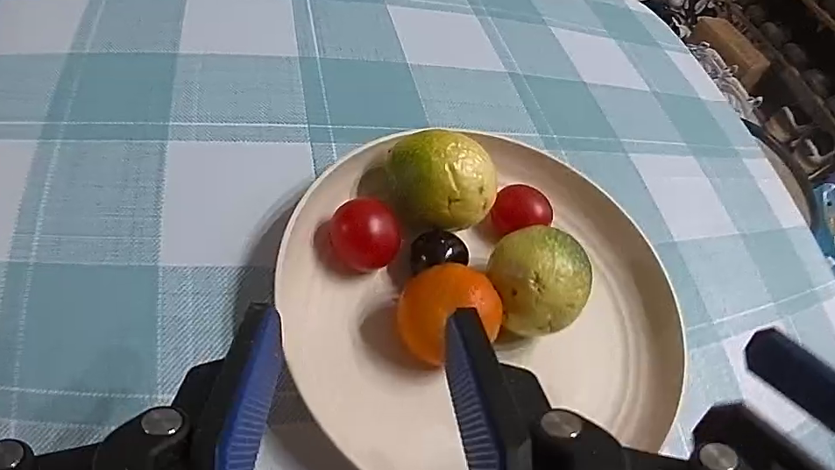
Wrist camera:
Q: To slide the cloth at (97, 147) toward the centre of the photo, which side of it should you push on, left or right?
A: left
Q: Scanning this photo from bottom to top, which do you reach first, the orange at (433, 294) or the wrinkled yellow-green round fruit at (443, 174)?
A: the orange
